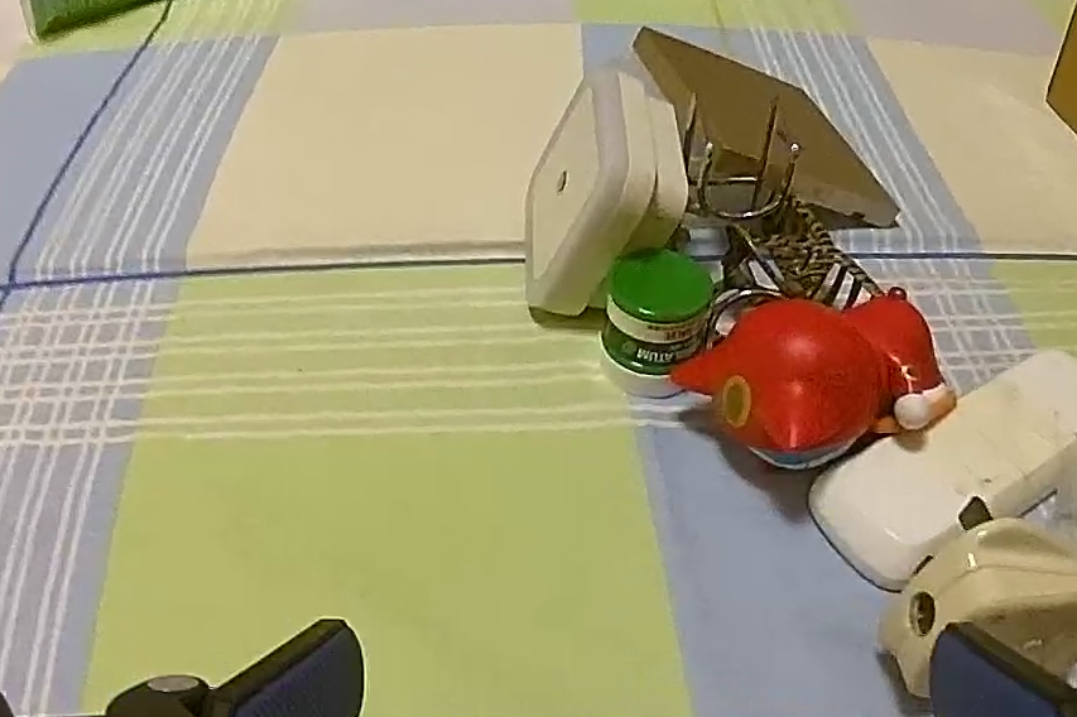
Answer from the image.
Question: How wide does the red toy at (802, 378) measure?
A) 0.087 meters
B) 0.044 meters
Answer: B

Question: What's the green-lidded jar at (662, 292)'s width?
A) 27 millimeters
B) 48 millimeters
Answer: A

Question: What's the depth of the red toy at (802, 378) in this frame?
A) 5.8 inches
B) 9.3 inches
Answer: B

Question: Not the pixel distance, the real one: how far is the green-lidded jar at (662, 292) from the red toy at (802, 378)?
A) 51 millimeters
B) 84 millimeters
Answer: A

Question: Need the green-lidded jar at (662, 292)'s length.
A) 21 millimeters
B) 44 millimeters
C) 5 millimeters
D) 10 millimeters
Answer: B

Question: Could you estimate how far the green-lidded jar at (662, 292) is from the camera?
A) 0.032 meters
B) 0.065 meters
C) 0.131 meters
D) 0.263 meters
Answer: D

